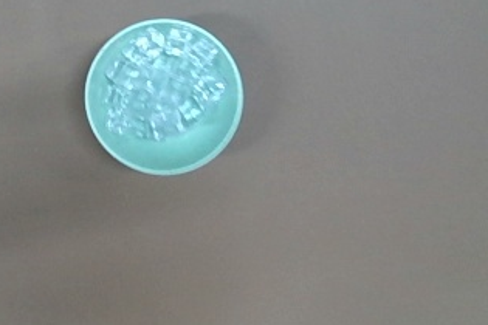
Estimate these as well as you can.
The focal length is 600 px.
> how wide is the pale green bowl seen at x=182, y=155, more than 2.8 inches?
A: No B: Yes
B
